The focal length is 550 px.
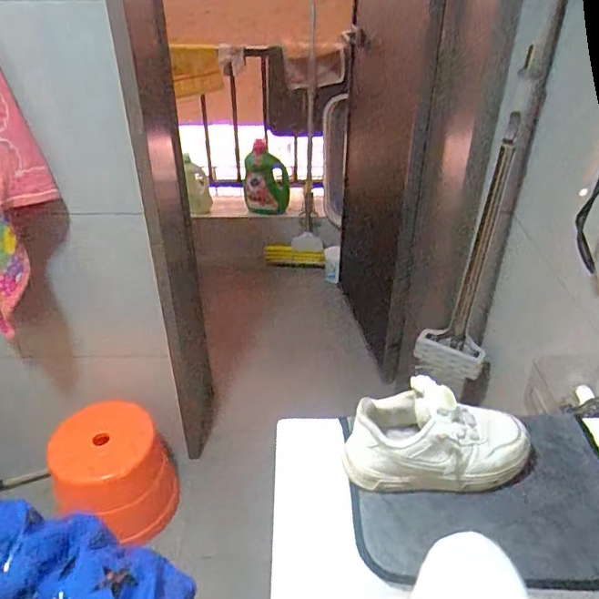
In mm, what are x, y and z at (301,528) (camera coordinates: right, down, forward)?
(2, 242, 575)

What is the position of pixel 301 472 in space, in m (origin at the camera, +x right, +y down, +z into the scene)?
(0.003, 0.192, 0.604)

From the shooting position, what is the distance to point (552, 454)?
60.0 cm

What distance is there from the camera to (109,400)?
140.1 centimetres

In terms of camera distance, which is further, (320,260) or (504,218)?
(320,260)

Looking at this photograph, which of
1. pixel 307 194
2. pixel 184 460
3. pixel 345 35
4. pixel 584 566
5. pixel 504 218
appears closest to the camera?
pixel 584 566

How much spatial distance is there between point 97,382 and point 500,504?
110.0 cm

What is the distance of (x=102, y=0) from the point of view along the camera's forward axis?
80.7 centimetres

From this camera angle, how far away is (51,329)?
1.28m

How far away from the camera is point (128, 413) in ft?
4.35

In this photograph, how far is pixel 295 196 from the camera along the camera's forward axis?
2286 millimetres

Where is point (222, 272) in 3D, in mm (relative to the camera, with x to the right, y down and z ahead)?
(-346, -121, 2448)

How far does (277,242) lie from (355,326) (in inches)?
19.66

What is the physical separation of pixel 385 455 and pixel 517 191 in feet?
2.51

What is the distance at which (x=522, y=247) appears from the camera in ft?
3.81

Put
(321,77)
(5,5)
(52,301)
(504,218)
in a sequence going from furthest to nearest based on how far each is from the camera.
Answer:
(321,77), (52,301), (504,218), (5,5)

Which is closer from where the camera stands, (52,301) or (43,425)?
(52,301)

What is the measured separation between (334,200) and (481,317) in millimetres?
1075

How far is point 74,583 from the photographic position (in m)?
0.27

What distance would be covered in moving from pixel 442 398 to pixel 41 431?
1186 millimetres

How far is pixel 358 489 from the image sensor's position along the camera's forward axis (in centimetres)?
55.6

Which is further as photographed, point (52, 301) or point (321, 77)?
point (321, 77)

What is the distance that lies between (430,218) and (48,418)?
1.18m
